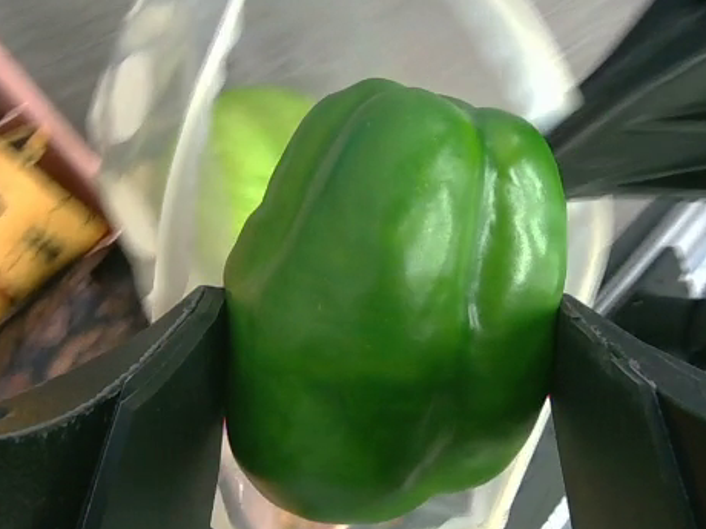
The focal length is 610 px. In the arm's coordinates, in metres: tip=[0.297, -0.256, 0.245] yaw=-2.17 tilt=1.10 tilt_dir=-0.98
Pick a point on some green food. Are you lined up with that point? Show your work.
Green food: at (398, 261)
Where the gripper would land if lowered vertically: (391, 303)
Offset right in the image ≈ -0.024 m
Offset up in the image ≈ 0.008 m
Image right, in the arm's axes = (cos(yaw), sin(yaw)) = (cos(-2.17), sin(-2.17)) = (-0.564, -0.826)
Image up, in the arm's axes = (-sin(yaw), cos(yaw)) = (0.826, -0.564)
Move = offset right × image right + offset up × image up = -0.024 × (-0.564, -0.826) + 0.008 × (0.826, -0.564) = (0.020, 0.015) m
Goal = tip + move = (0.297, -0.256) + (0.020, 0.015) = (0.317, -0.241) m
Distance to move = √(0.020² + 0.015²) = 0.025 m
Lined up (within 0.02 m)? 0.025 ≥ 0.02, so no
